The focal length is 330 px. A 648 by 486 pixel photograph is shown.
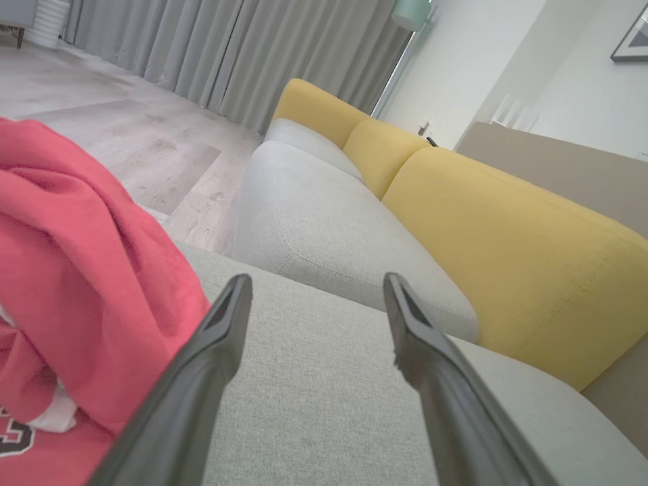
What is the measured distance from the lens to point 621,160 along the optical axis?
1.009 metres

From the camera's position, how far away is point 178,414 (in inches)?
2.29

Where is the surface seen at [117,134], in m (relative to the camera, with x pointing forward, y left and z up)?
(1.604, 1.020, 0.537)

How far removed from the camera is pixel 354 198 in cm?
111.5

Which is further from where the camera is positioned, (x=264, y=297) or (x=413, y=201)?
(x=413, y=201)

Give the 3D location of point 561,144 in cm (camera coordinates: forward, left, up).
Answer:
(124.3, -88.8, 37.0)

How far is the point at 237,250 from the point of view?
0.843 meters

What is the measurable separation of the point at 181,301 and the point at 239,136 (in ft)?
9.852

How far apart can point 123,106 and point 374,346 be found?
2354mm

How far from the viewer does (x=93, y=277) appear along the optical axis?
0.139 meters

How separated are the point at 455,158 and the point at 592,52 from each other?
3.277 feet

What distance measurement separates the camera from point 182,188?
143.1 centimetres

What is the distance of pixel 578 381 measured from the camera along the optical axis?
80.8 cm

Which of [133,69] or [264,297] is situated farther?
[133,69]

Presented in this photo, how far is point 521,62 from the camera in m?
1.739

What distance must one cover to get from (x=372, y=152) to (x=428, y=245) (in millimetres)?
1063

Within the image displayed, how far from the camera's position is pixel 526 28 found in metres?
1.707

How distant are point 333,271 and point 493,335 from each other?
0.468 meters

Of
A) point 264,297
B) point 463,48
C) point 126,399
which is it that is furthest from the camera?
point 463,48

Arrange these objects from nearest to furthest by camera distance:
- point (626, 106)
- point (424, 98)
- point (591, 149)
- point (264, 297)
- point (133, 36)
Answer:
point (264, 297) < point (591, 149) < point (626, 106) < point (424, 98) < point (133, 36)

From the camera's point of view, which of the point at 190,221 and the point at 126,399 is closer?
the point at 126,399

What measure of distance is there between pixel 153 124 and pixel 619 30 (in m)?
2.497

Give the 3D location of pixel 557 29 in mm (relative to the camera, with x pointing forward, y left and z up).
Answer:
(1692, -1190, 1092)
